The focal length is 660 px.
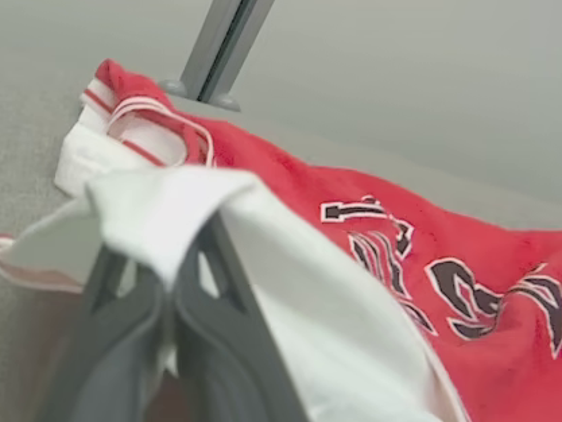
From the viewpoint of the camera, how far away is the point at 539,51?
830mm

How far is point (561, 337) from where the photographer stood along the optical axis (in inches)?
14.00

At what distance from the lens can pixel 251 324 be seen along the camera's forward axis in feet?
0.263

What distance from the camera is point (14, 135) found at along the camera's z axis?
1.094 ft

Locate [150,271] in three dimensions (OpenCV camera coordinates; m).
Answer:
(-0.017, 0.008, 0.084)

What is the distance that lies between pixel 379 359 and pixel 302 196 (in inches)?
8.68

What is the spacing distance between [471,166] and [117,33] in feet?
1.630

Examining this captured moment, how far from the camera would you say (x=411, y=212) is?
0.415 meters

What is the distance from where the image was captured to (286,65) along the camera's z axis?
2.572 feet

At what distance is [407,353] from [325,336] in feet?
0.065

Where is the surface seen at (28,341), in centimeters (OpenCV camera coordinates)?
(-9.3, 4.9, 23.8)

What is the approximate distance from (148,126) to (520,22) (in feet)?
1.960

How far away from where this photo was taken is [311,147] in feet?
1.566

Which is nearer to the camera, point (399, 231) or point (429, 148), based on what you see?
point (399, 231)

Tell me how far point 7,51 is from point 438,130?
23.77 inches

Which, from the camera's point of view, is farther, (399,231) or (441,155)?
(441,155)

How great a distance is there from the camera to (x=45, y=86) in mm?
387

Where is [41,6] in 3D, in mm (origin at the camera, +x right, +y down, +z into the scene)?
(-257, -220, 672)

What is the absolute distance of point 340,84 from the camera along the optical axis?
812 millimetres

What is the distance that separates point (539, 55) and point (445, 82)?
0.375 feet
